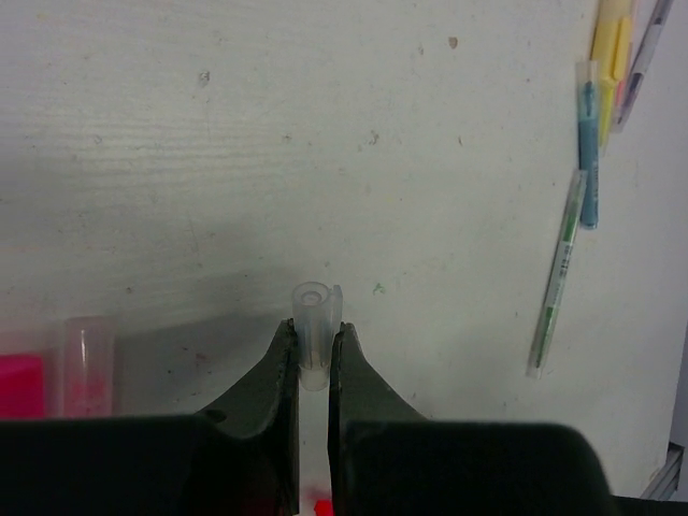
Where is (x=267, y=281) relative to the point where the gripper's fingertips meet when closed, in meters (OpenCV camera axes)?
(-0.024, -0.017, 0.012)

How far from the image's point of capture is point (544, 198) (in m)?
0.280

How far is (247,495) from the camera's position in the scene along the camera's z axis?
1.77 inches

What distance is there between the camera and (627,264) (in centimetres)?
39.7

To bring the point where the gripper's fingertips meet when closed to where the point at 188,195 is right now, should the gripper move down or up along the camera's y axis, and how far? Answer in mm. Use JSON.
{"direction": "up", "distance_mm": 46}

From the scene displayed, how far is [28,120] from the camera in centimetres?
10.9

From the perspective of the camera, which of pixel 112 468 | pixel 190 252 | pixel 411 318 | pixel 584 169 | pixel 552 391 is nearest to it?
pixel 112 468

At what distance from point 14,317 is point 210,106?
0.275ft

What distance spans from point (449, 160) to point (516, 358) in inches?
6.10

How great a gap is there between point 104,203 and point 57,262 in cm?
2.1

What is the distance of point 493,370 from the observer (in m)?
0.273

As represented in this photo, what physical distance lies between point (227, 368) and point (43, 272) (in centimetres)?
6.7

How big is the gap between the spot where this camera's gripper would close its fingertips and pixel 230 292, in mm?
38

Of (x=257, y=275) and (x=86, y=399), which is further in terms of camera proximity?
(x=257, y=275)

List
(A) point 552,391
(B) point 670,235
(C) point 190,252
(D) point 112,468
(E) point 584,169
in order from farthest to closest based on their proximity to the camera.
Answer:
(B) point 670,235 → (A) point 552,391 → (E) point 584,169 → (C) point 190,252 → (D) point 112,468

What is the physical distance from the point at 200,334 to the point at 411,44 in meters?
0.152

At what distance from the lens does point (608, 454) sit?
453 mm

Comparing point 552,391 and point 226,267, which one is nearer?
point 226,267

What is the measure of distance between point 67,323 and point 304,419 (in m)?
0.090

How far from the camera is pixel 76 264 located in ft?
0.395

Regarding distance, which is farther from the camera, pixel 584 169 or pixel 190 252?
pixel 584 169

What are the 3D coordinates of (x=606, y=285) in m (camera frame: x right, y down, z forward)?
(0.230, 0.022, 0.372)

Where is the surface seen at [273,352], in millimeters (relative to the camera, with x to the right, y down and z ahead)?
(-20, 24, 109)

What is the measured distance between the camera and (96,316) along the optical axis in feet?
0.412

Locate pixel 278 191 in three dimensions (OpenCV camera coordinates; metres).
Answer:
(-0.027, -0.026, 0.157)

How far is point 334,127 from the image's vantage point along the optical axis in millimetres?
168

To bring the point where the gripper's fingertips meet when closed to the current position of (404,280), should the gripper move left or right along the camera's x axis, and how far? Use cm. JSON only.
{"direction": "right", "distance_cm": 3.5}
